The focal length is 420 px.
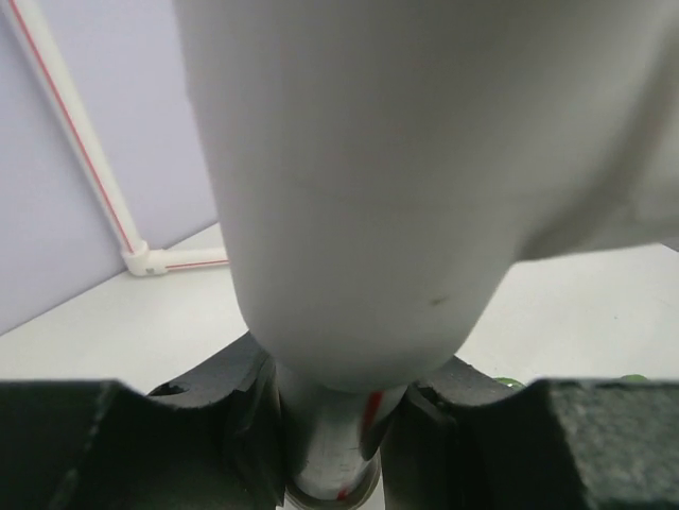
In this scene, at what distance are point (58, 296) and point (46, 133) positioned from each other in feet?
0.730

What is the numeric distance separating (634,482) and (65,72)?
0.485m

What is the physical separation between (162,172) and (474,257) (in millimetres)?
538

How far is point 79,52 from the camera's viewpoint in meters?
0.384

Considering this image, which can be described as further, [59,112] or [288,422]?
[59,112]

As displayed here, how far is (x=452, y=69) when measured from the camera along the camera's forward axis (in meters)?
0.044

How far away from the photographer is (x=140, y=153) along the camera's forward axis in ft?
1.600

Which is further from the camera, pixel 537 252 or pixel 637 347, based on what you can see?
pixel 637 347

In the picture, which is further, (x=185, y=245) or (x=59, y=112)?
(x=185, y=245)

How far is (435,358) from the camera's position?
78mm

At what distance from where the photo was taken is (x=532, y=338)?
55.0cm

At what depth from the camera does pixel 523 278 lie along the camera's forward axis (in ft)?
2.037

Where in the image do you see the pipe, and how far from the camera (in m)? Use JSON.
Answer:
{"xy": [334, 430], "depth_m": 0.103}

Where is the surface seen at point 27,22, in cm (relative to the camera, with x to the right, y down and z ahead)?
(-26.3, -19.9, 34.5)

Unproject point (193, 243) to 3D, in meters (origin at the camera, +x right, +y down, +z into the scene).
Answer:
(-0.220, -0.026, 0.616)

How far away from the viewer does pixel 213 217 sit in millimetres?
637

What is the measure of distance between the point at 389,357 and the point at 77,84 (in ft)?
1.509

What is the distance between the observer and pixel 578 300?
23.70 inches
